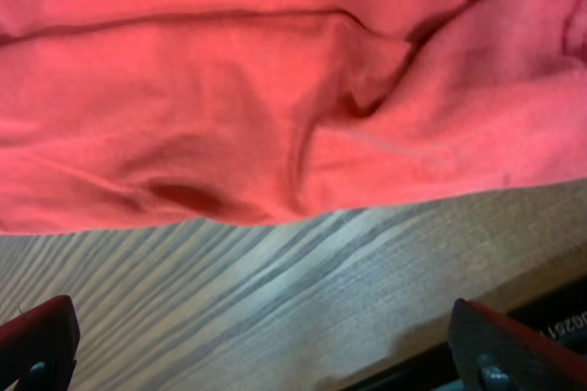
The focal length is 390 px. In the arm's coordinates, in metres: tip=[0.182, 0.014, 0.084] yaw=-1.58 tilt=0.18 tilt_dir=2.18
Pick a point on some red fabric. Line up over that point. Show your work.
Red fabric: at (129, 92)
Spot straight below the gripper: (303, 146)
Error right in the image ≈ -0.081 m
Error up in the image ≈ 0.020 m
Image right, in the arm's axes = (cos(yaw), sin(yaw)) = (cos(-1.58), sin(-1.58)) = (-0.009, -1.000)
Image up, in the arm's axes = (-sin(yaw), cos(yaw)) = (1.000, -0.009)
Move = error right × image right + error up × image up = -0.081 × (-0.009, -1.000) + 0.020 × (1.000, -0.009) = (0.021, 0.081) m
Target = tip + move = (0.182, 0.014) + (0.021, 0.081) = (0.203, 0.095) m
Distance to move = √(0.021² + 0.081²) = 0.084 m
Lined up already (within 0.02 m)? 0.084 ≥ 0.02, so no
